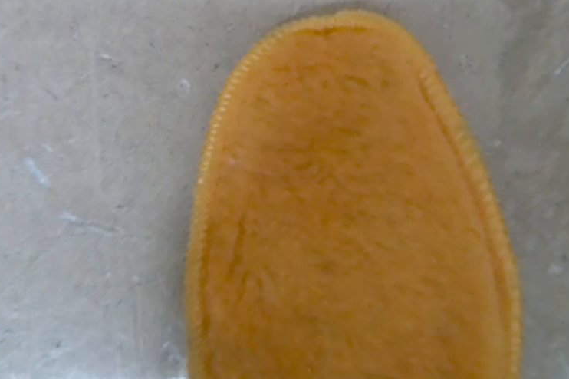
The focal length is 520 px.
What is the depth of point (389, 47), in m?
0.123
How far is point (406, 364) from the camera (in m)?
0.118
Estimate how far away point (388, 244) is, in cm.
11.9
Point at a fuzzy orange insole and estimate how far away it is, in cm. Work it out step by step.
Location: (354, 291)
Opposite edges: (186, 309), (520, 306)
Apparent size = √((520 − 186)² + (309 − 306)²) = 334 px
Real size ≈ 7.7 cm
Distance = focal length × real size ÷ apparent size = 520 × 7.7 ÷ 334 = 12.0 cm
